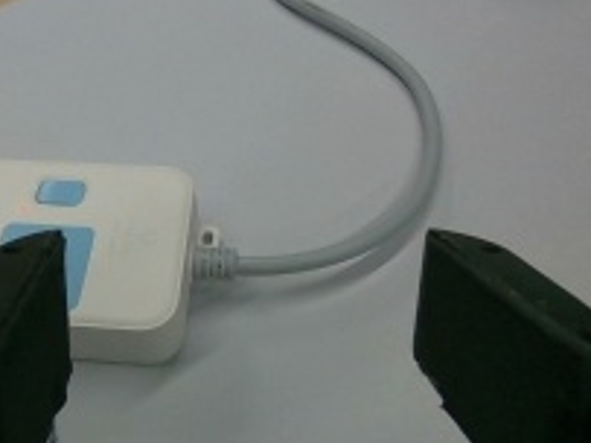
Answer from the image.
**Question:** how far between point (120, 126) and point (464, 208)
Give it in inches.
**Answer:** 6.2 inches

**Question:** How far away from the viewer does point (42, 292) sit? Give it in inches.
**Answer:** 3.2 inches

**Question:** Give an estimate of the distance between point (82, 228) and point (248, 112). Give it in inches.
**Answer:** 4.5 inches

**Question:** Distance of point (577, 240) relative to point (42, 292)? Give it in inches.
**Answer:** 9.5 inches

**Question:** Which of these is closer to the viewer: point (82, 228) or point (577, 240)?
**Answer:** point (82, 228)

